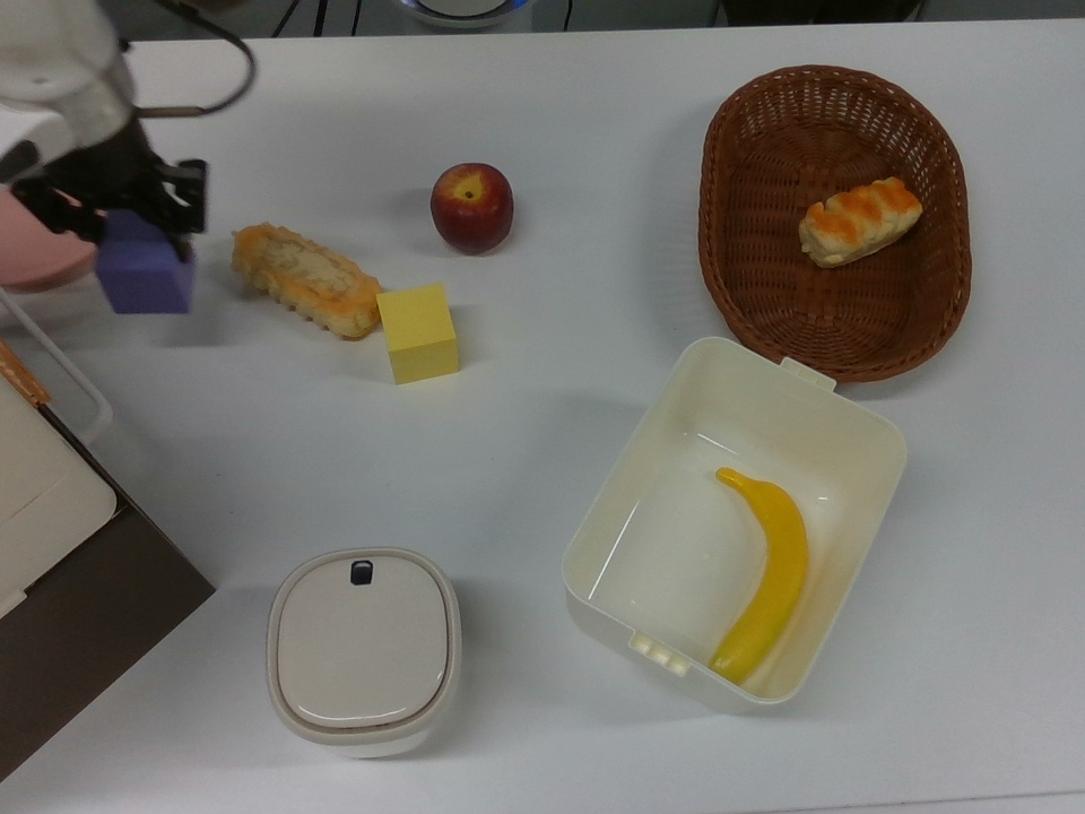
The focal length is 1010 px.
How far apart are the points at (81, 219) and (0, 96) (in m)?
0.159
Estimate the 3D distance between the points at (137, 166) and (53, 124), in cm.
8.7
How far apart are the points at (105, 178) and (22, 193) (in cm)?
8.9
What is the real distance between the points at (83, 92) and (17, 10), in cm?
7.2
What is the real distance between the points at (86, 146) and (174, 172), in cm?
8.1
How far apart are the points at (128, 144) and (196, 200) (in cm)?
7.7
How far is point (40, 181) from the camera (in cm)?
73.5
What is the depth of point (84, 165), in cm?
67.3
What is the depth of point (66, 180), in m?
0.686
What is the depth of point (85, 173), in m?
0.680
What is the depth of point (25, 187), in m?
0.730
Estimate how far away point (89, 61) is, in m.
0.607
